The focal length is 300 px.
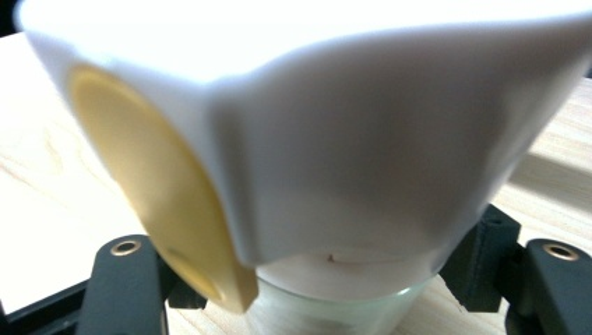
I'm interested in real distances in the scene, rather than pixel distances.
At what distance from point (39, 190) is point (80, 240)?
0.062m

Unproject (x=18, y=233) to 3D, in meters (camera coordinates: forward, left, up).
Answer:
(0.181, 0.166, -0.040)

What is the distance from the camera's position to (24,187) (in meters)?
0.208

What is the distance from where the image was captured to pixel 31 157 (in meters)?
0.232

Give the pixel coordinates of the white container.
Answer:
(335,140)

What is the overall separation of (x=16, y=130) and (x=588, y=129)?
46.1 centimetres

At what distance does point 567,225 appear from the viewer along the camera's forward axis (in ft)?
0.542

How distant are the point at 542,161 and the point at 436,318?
0.133m

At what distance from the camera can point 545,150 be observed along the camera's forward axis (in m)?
0.208

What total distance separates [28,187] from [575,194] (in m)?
0.353

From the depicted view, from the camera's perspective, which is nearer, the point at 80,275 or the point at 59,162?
the point at 80,275

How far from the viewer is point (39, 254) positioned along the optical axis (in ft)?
0.560

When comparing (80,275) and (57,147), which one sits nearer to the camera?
(80,275)

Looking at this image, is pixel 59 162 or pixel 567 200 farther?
pixel 59 162

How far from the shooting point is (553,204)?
0.575ft

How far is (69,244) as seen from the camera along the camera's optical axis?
0.176 meters

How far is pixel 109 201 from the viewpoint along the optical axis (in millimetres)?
204

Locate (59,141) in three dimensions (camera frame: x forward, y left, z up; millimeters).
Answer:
(247, 194, 21)
